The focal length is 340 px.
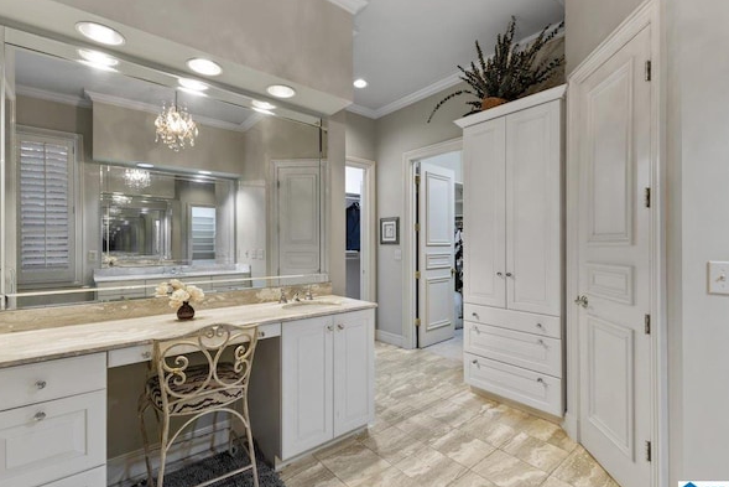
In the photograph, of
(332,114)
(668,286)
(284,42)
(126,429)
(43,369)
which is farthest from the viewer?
(332,114)

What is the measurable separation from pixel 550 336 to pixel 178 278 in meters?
2.44

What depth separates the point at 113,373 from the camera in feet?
5.65

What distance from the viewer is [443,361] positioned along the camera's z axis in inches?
143

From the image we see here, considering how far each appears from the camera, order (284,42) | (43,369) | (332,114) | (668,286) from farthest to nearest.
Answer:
(332,114)
(284,42)
(668,286)
(43,369)

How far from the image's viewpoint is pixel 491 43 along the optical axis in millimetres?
2971

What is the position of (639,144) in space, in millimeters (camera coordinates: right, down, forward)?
(1301, -469, 1614)

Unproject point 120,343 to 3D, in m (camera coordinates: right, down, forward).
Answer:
(-0.98, 0.40, 1.33)

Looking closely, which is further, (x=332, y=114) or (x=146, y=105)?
(x=332, y=114)

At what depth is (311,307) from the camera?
6.80ft

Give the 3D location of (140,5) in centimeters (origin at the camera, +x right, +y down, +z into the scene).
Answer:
(-106, -113, 160)

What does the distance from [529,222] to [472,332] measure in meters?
1.01

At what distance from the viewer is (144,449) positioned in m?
1.78

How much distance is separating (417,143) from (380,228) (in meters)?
1.14

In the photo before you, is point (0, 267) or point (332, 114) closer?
point (0, 267)

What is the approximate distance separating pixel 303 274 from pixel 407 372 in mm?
1573

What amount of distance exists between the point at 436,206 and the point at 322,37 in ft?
8.08

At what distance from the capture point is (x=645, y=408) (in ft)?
5.10

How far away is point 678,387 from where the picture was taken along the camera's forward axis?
4.63ft

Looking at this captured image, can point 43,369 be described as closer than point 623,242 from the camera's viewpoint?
Yes

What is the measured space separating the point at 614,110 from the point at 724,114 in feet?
1.60

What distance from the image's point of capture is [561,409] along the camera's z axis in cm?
227

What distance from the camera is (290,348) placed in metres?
1.83
